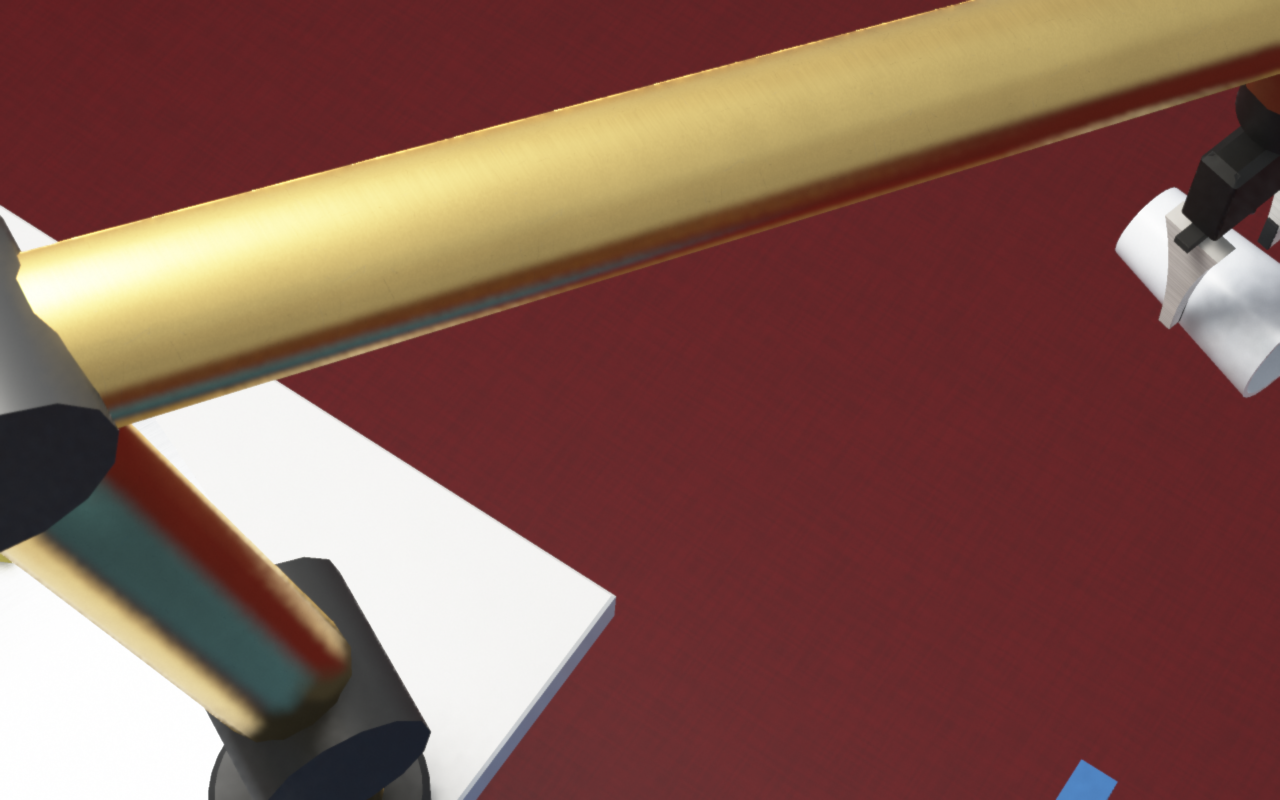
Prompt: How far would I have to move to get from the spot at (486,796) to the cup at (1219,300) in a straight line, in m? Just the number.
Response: 1.0

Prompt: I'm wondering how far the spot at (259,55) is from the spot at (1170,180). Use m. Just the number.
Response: 0.9

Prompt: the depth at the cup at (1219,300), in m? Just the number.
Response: 1.4

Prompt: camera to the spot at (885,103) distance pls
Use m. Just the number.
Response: 1.1

